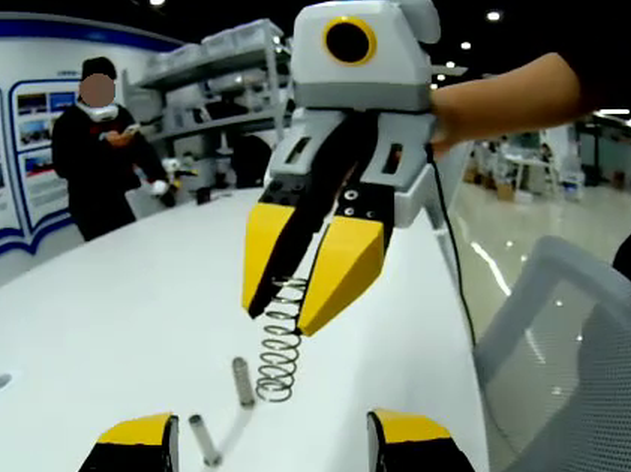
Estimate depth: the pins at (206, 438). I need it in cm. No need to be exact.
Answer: about 20 cm
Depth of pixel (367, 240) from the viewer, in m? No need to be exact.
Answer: about 0.12 m
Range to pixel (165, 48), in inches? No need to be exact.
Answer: about 106 in
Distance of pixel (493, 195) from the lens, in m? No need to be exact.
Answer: about 4.62 m
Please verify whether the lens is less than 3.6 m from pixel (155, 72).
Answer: yes
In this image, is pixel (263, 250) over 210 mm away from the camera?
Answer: no
